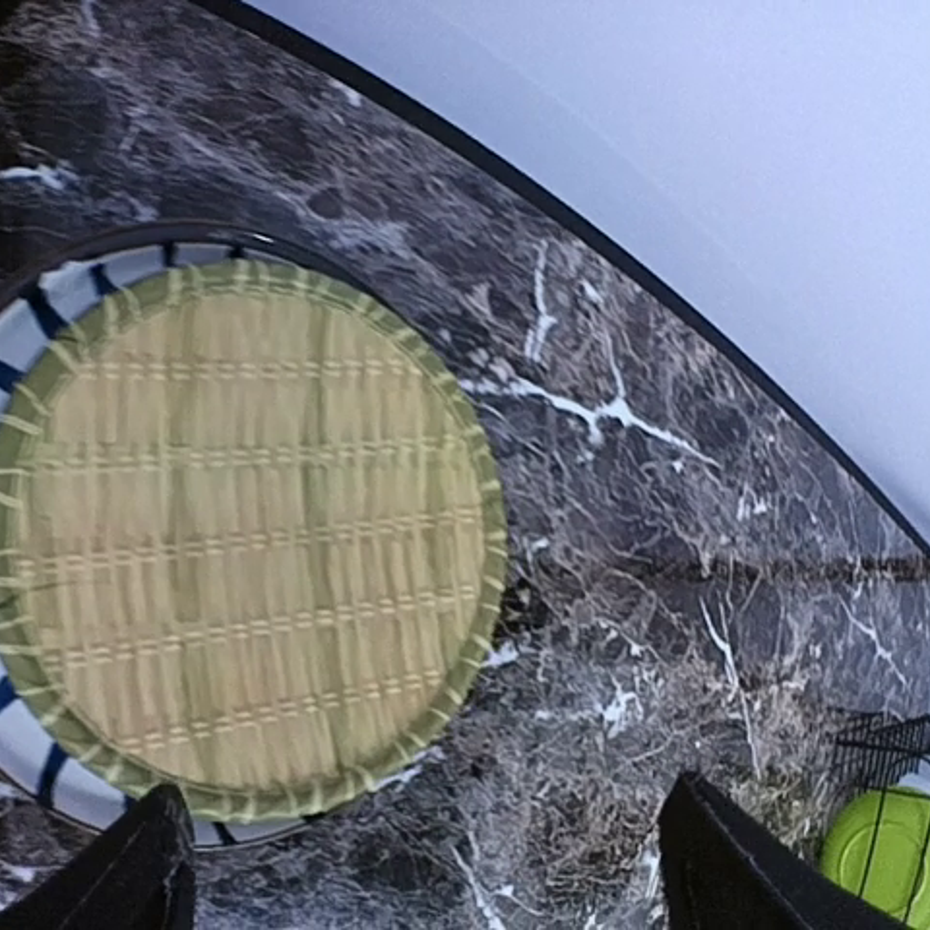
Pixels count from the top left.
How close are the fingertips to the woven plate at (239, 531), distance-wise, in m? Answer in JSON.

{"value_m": 0.128}

